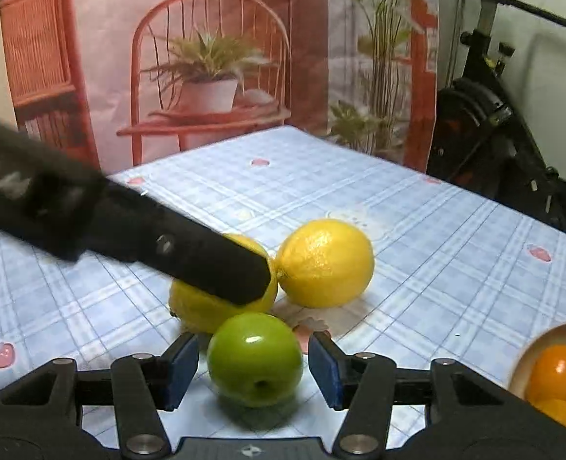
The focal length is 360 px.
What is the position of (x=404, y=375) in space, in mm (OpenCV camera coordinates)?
(34, 39, 91)

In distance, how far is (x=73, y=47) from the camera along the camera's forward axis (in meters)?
0.702

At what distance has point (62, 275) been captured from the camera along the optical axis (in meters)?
0.261

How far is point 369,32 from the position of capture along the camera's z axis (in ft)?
3.002

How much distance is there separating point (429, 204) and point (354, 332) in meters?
0.216

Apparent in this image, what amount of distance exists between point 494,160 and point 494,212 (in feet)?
2.579

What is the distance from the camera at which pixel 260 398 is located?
13.4cm

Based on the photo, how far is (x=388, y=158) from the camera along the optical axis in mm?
1126

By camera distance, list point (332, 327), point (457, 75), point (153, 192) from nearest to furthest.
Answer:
point (332, 327) < point (153, 192) < point (457, 75)

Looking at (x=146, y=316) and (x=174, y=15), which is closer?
(x=146, y=316)

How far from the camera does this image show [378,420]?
0.064 meters

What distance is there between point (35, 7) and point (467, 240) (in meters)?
0.993

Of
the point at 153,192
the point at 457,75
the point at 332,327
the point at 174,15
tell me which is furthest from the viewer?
the point at 457,75

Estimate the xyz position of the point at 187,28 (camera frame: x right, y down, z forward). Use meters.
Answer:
(-0.223, -0.501, 0.780)

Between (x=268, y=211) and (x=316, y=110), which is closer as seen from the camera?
(x=268, y=211)

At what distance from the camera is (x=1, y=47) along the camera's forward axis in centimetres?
62.1

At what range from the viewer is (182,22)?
30.24 inches

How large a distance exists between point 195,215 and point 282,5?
2.441ft

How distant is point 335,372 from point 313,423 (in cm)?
7.9

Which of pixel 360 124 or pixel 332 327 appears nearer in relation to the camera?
pixel 332 327

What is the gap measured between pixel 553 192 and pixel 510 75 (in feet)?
2.406

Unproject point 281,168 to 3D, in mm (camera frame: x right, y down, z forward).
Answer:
(-1, -77, 455)

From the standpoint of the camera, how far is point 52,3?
62.5 centimetres
